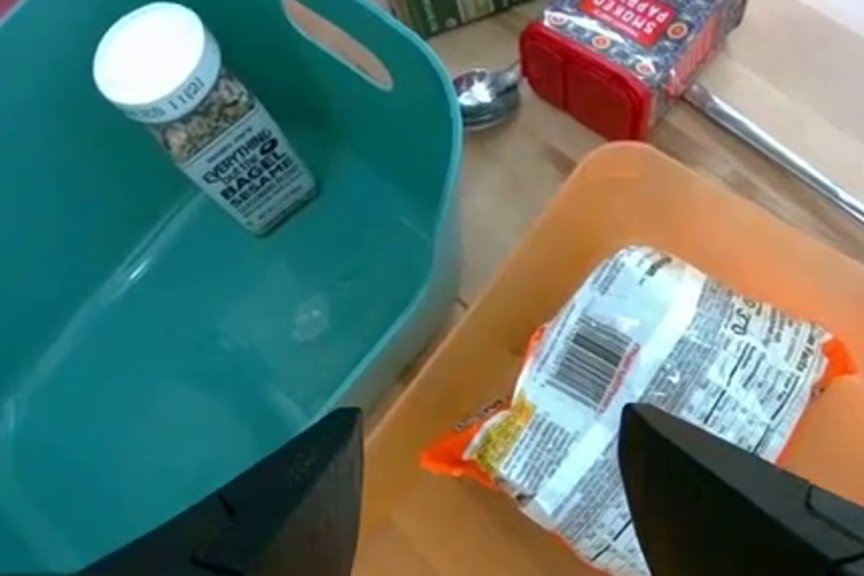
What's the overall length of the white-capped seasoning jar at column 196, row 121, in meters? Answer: 0.11 m
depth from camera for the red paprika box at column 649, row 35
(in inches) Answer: 11 in
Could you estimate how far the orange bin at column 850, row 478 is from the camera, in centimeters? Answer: 25 cm
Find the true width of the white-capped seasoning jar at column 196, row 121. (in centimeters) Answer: 4 cm
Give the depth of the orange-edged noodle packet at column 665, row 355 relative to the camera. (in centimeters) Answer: 23 cm
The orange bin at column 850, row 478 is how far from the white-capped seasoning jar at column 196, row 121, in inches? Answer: 11 in
